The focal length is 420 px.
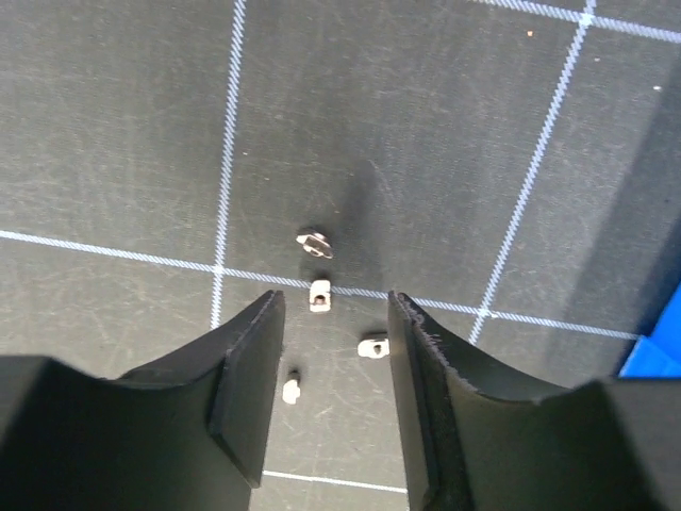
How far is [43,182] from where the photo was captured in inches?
6.00

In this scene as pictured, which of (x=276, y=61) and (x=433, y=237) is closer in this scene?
(x=276, y=61)

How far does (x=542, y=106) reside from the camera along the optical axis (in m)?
0.141

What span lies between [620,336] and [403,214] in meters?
0.109

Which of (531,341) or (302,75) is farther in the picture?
(531,341)

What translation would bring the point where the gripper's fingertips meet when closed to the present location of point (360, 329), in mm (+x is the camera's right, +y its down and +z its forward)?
(10, 13, 25)

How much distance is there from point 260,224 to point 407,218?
2.18 inches

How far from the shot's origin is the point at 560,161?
0.484 ft

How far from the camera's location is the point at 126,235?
16.0 cm

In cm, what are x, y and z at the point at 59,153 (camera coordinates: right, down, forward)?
(-10.2, -3.6, 14.9)

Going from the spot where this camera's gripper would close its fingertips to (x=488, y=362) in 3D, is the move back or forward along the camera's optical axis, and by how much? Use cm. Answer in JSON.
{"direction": "back", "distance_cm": 6.3}

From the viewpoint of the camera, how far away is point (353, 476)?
0.680ft

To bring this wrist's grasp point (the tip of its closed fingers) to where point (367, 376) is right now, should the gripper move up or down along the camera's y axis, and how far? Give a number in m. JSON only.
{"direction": "down", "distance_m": 0.036}

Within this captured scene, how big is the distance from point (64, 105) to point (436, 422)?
15.5cm

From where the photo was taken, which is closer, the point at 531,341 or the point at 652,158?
the point at 652,158

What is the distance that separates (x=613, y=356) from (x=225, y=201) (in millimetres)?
174

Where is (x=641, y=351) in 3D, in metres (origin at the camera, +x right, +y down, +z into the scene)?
(0.123, 0.040, 0.169)

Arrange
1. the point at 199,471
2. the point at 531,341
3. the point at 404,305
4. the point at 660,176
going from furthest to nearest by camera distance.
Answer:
the point at 531,341
the point at 660,176
the point at 404,305
the point at 199,471

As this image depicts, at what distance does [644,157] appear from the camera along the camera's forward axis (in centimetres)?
14.7

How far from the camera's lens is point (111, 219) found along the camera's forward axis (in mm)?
158

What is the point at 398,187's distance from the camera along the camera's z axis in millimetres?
152

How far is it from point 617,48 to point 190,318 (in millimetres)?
183

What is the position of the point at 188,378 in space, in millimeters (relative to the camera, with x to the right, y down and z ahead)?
(-27, 21, 72)

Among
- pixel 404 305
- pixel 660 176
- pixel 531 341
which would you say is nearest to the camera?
pixel 404 305

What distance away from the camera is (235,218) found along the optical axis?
157 mm

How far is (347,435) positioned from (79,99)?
0.578 feet

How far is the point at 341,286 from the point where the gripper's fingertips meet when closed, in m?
0.019
